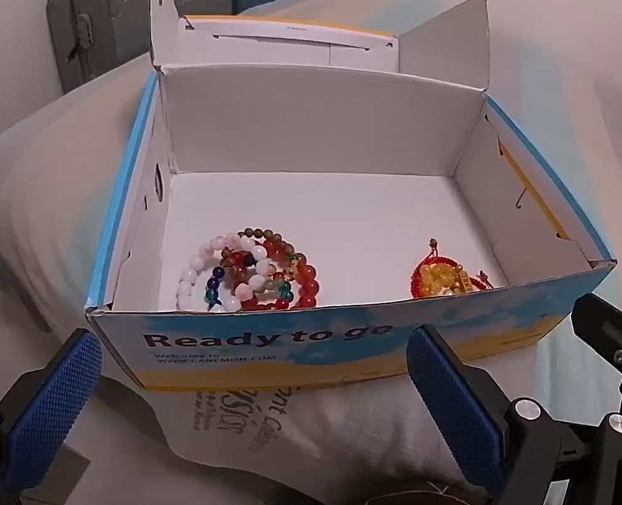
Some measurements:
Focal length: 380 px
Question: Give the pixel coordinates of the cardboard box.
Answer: (317, 349)

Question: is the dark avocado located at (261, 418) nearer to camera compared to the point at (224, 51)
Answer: Not in frame.

